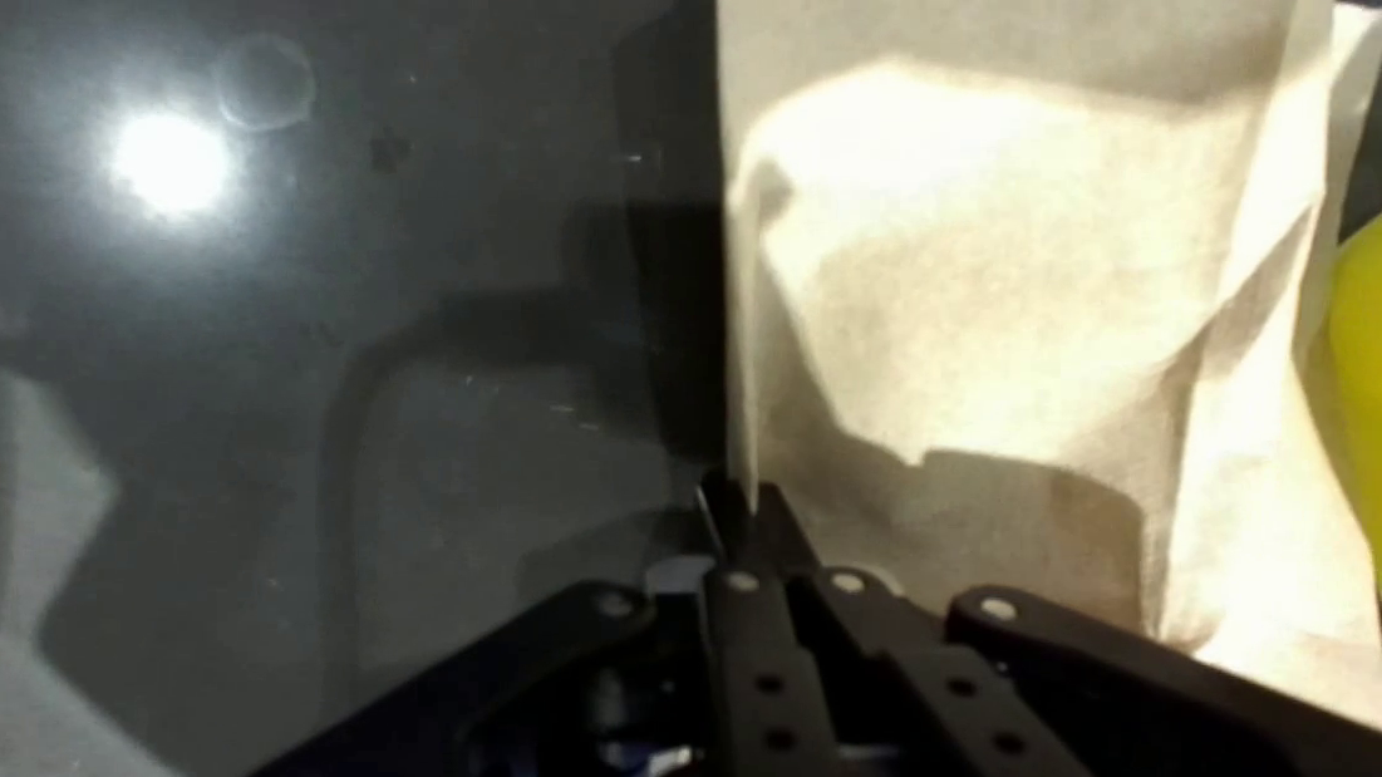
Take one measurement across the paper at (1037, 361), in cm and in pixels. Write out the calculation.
True span ≈ 11.0 cm
Edges: (731, 370), (1293, 354)
Apparent span = √((1293 - 731)² + (370 - 354)²) = 562 px
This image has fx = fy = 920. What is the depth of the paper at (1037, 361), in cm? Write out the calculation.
Distance = focal length · true span / apparent span = 920 · 11.0 / 562 = 18.0 cm
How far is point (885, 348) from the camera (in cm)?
17.7
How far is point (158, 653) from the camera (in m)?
0.18
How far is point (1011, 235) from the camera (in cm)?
17.3
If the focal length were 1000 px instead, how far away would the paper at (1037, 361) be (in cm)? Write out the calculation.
Distance = focal length · true span / apparent span = 1000 · 11.0 / 562 = 19.6 cm
